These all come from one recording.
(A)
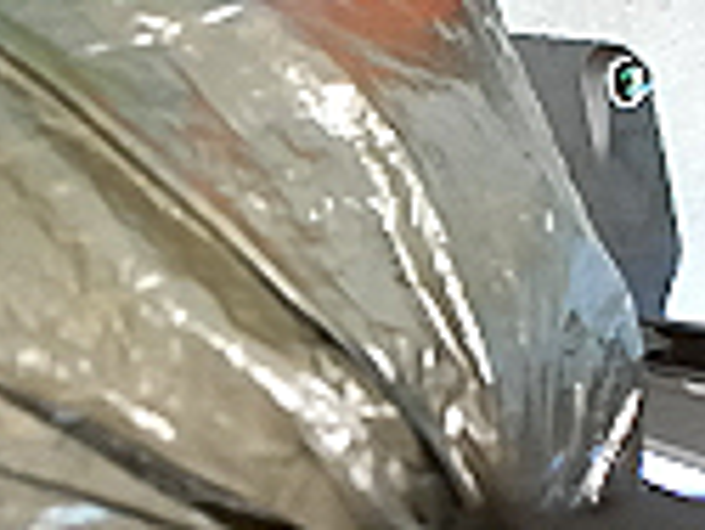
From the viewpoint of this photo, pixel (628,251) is 57.5 centimeters away.
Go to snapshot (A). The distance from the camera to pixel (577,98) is 56.7 centimeters.
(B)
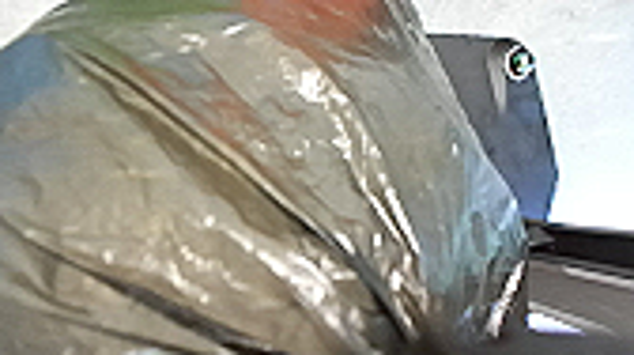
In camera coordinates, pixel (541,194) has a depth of 54.5 centimeters.
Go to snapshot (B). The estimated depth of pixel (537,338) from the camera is 7.0 centimeters.
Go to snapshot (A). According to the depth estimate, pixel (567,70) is 56.5 centimeters from the camera.
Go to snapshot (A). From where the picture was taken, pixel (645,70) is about 57.0 centimeters away.
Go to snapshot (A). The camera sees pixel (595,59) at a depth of 57.9 centimeters.
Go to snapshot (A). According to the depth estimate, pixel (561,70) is 56.3 centimeters from the camera.
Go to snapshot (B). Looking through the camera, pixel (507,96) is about 52.0 centimeters away.
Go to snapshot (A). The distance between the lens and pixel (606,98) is 57.5 centimeters.
